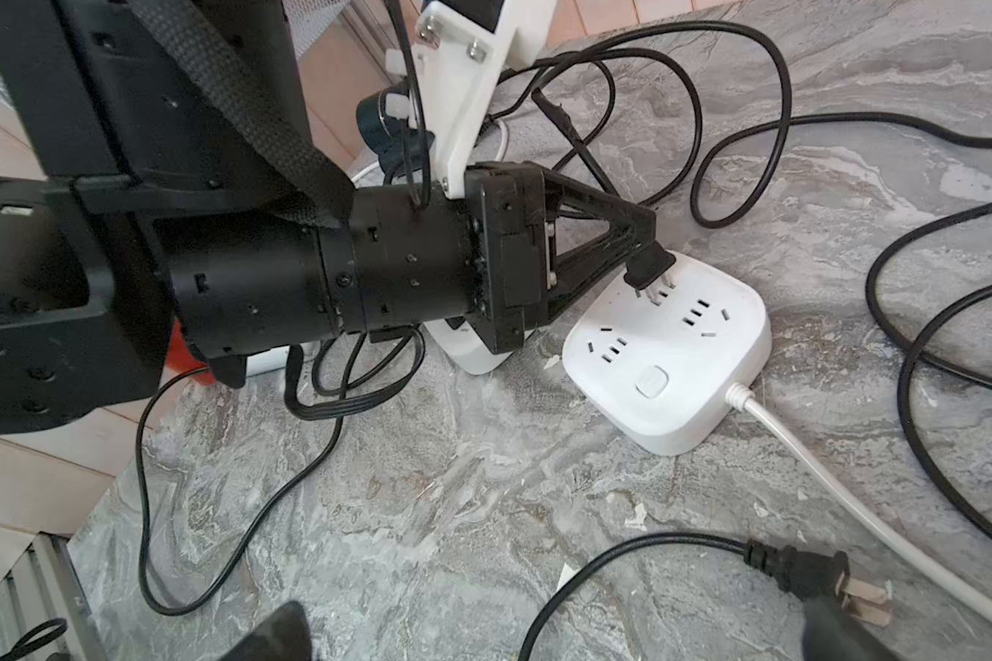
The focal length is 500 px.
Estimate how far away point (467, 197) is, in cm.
19.9
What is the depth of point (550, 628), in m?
0.254
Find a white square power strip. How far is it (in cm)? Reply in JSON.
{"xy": [660, 346], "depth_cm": 27.2}
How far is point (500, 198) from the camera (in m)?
0.185
